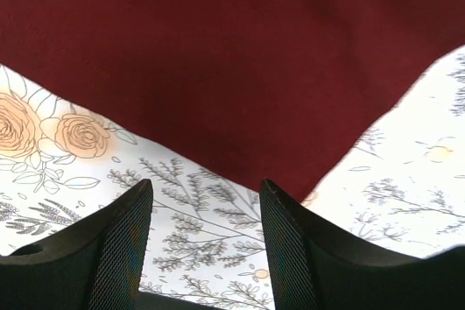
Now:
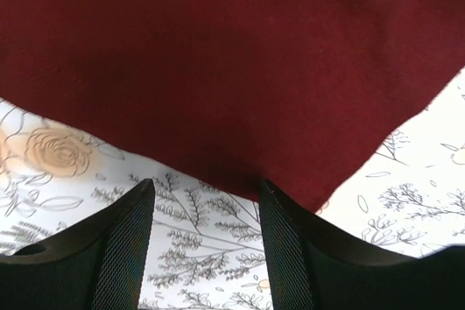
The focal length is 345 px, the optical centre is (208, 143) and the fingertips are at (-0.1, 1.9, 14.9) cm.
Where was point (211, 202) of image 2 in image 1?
[210, 188]
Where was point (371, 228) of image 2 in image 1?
[358, 222]
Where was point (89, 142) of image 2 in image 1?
[108, 127]
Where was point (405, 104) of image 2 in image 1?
[378, 102]
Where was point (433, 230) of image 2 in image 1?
[416, 227]
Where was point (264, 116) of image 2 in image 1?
[255, 110]
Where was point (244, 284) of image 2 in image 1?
[241, 272]
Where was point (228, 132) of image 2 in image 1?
[226, 124]
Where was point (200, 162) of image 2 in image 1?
[203, 151]
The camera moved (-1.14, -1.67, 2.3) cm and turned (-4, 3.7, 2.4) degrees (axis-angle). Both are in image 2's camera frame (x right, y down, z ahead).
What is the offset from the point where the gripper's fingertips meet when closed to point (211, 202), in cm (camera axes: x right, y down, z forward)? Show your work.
Match in image 1: (210, 188)
Lens distortion: small
With the camera's turn undone = (210, 188) rotated by (4, -3.7, -2.4) degrees = (189, 164)
Shift in y = 164 - 202 = -38 px
Pixels from centre = 164 - 143 = 21 px
Depth = (focal length × move down - pixels from centre × move ahead) / shift = (345 × (-1.67) - 21 × 2.3) / (-38) = (-576.15 - 48.3) / (-38) = -624.45 / (-38) = 16.4 cm
Right of the camera = (x - centre x) × depth / focal length = (211 - 208) × 16.4 / 345 = 0.1 cm
Down from the camera = (y - centre y) × depth / focal length = (202 - 143) × 16.4 / 345 = 2.8 cm
From the fingertips = (right, down, depth) - fingertips = (0.1, 2.8, 16.4) - (-0.1, 1.9, 14.9) = (0.2, 0.9, 1.5) cm
Between the fingers? maybe
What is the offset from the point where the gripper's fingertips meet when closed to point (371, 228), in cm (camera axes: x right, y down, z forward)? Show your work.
Match in image 1: (358, 222)
Lens distortion: small
With the camera's turn undone = (358, 222) rotated by (4, -3.7, -2.4) degrees = (333, 190)
Shift in x = 333 - 371 = -38 px
Pixels from centre = 333 - 208 = 125 px
Depth = (focal length × move right - pixels from centre × move ahead) / shift = (345 × (-1.14) - 125 × 2.3) / (-38) = (-393.3 - 287.5) / (-38) = -680.8 / (-38) = 17.9 cm
Right of the camera = (x - centre x) × depth / focal length = (371 - 208) × 17.9 / 345 = 8.5 cm
Down from the camera = (y - centre y) × depth / focal length = (228 - 143) × 17.9 / 345 = 4.4 cm
From the fingertips = (right, down, depth) - fingertips = (8.5, 4.4, 17.9) - (-0.1, 1.9, 14.9) = (8.6, 2.5, 3.0) cm
Between the fingers? no
